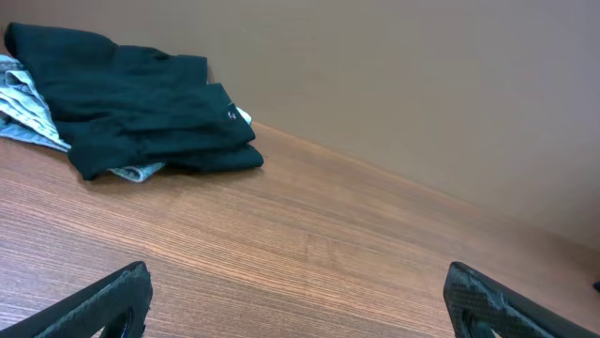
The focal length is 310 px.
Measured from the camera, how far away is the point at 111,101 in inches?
12.89

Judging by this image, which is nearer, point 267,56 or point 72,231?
point 72,231

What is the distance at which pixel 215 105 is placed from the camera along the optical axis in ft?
1.362

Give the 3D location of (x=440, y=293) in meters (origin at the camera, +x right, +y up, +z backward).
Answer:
(0.180, -0.160, -0.392)

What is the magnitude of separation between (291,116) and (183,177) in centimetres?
27.7

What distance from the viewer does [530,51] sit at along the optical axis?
52.2 cm

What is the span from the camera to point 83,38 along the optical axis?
411 millimetres

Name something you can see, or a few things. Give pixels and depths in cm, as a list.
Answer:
- pale grey-blue cloth [27, 118]: 31.3 cm
- folded black garment [131, 103]: 33.7 cm

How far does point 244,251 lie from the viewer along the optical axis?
0.325 m

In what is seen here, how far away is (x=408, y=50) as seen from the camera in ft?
1.734

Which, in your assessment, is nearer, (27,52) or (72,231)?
(72,231)

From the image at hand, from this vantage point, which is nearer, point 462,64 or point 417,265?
point 417,265

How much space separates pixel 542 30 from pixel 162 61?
0.634 meters

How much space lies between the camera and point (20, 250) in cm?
23.7

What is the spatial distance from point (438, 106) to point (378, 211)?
24.5cm

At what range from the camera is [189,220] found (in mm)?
331

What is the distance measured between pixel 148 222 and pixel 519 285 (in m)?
0.554

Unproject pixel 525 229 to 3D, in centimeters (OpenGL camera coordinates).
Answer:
(51.9, -13.8, -69.7)
